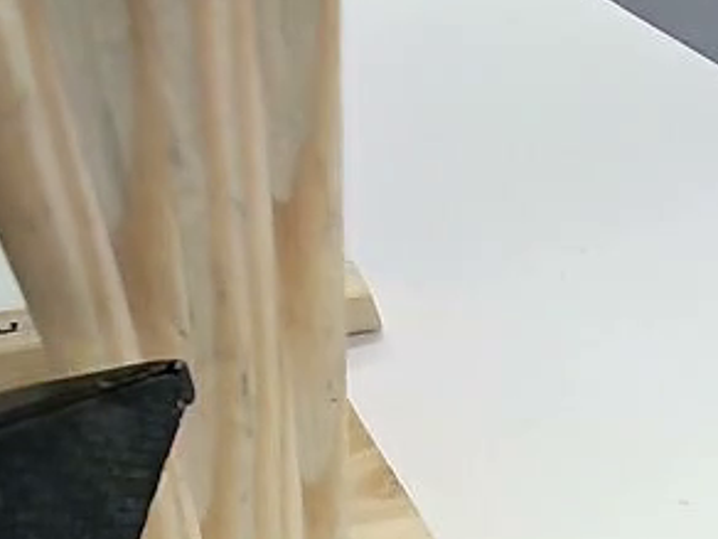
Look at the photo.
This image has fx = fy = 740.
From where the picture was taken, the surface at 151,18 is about 4.6 in away.
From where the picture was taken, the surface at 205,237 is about 5.2 in away.
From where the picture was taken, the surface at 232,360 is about 5.7 in away.
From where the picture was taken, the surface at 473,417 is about 11.9 in away.
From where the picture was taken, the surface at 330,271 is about 5.8 in away.
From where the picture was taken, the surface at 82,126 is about 4.8 in away.
